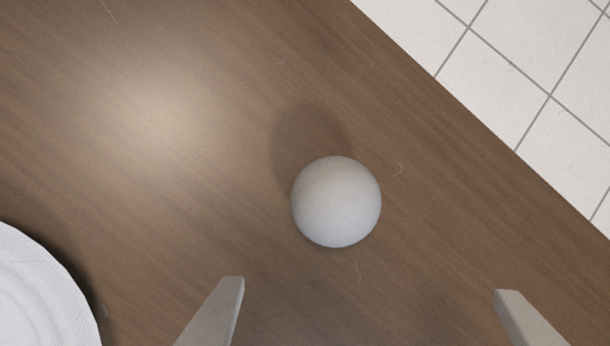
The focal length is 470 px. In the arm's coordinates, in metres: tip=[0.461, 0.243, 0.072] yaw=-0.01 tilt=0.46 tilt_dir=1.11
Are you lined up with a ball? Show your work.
Ball: at (335, 201)
Spot straight below the gripper: (311, 250)
Error right in the image ≈ 0.001 m
Error up in the image ≈ 0.024 m
Image right, in the arm's axes = (cos(yaw), sin(yaw)) = (cos(-0.01), sin(-0.01)) = (1.000, -0.010)
Image up, in the arm's axes = (-sin(yaw), cos(yaw)) = (0.010, 1.000)
Move = error right × image right + error up × image up = 0.001 × (1.000, -0.010) + 0.024 × (0.010, 1.000) = (0.001, 0.024) m
Goal = tip + move = (0.461, 0.243) + (0.001, 0.024) = (0.462, 0.267) m
Length of the move = √(0.001² + 0.024²) = 0.024 m
Lined up (within 0.02 m)? 0.024 ≥ 0.02, so no
